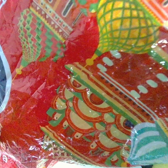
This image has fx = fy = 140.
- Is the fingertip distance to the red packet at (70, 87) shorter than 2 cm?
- no
